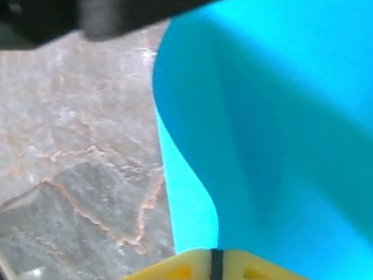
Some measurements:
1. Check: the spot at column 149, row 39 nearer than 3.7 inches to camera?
No.
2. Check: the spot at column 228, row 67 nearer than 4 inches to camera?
No.
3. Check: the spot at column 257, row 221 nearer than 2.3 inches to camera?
No.
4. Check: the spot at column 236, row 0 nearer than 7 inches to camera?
Yes.
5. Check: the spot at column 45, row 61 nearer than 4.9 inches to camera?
No.
